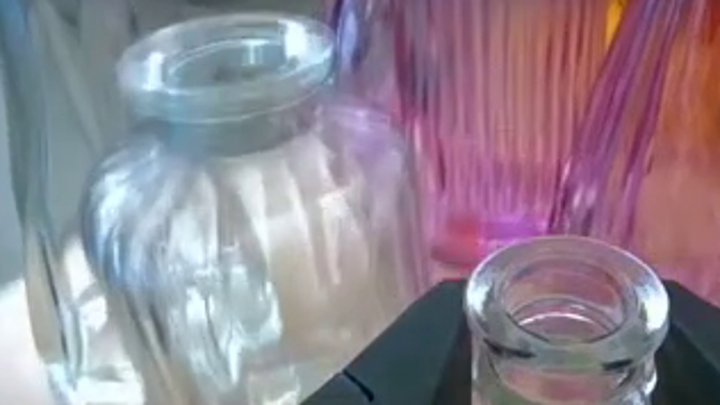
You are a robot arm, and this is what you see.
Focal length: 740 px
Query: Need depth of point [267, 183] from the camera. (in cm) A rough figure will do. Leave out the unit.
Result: 15
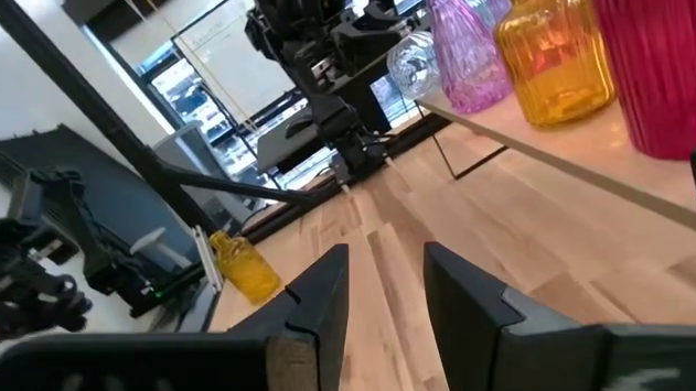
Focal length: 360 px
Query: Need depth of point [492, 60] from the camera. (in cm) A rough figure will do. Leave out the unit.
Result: 32
